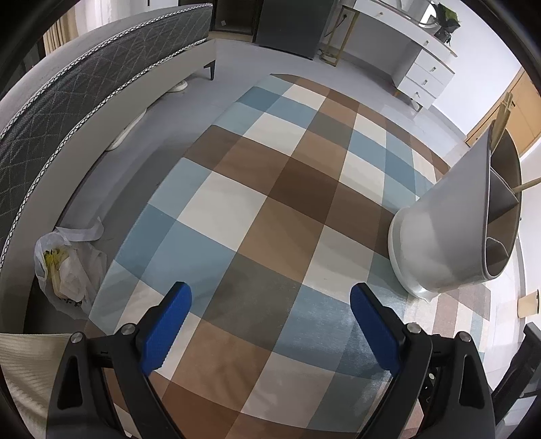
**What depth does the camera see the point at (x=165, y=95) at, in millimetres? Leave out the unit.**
740

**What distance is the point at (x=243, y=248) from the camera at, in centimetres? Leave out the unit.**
17.8

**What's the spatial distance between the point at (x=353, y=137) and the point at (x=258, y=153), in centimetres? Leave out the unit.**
15.7

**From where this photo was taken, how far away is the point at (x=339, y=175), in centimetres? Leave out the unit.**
23.3

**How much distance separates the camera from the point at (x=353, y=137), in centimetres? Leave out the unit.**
27.2

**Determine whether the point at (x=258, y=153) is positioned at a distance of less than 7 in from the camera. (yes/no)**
No

